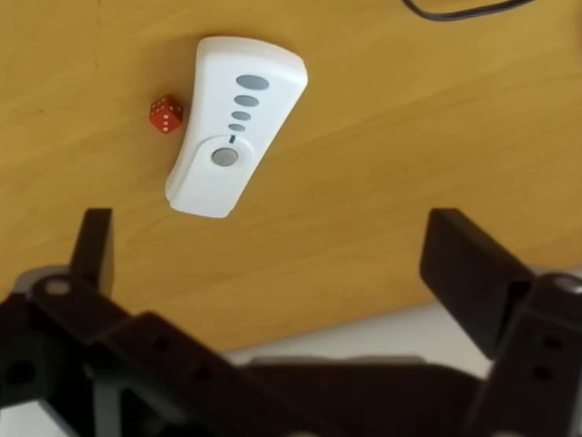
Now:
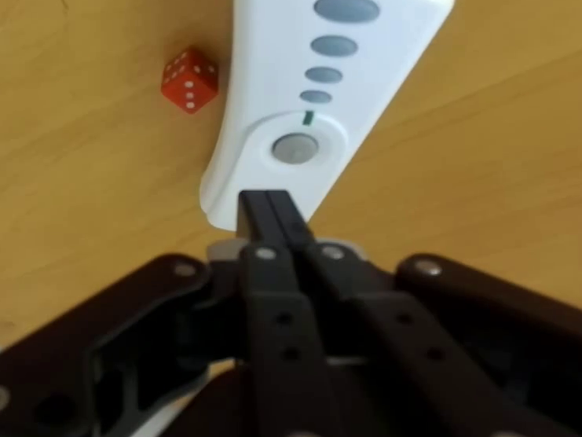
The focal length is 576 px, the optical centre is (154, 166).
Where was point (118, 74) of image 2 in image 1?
[122, 107]
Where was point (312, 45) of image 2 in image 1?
[235, 99]
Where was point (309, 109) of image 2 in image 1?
[233, 134]
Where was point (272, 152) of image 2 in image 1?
[211, 158]
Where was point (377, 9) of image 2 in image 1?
[268, 84]
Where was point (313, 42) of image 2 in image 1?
[235, 98]
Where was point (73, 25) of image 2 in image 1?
[99, 77]
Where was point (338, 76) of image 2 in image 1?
[248, 117]
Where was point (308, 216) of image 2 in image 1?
[232, 204]
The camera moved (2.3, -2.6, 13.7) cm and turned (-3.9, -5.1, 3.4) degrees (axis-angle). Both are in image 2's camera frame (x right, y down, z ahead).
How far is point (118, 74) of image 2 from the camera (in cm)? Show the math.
In image 1: (122, 107)
Lens distortion: small
Corrected for the turn = (122, 107) rotated by (3.9, 5.1, -3.4) degrees = (169, 68)
Parallax in x = 169 - 118 = 51 px
Pixels from centre = 169 - 154 = 15 px
Depth = (focal length * move right - pixels from centre * move ahead) / parallax = (576 * 2.3 - 15 * 13.7) / 51 = (1324.8 - 205.5) / 51 = 1119.3 / 51 = 21.9 cm
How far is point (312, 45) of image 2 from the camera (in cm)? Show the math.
In image 1: (235, 99)
Lens distortion: small
Corrected for the turn = (235, 99) rotated by (3.9, 5.1, -3.4) degrees = (284, 51)
Parallax in x = 284 - 312 = -28 px
Pixels from centre = 284 - 154 = 130 px
Depth = (focal length * move right - pixels from centre * move ahead) / parallax = (576 * 2.3 - 130 * 13.7) / (-28) = (1324.8 - 1781) / (-28) = -456.2 / (-28) = 16.3 cm
